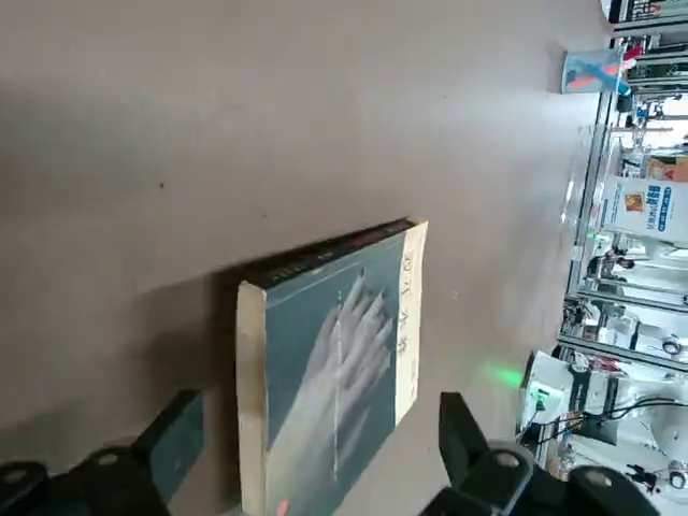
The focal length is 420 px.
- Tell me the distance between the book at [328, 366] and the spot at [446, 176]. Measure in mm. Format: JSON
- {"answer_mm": 251}
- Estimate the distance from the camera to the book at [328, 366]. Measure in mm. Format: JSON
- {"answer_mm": 220}
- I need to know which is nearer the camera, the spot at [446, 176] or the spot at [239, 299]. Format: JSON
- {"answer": "spot at [239, 299]"}
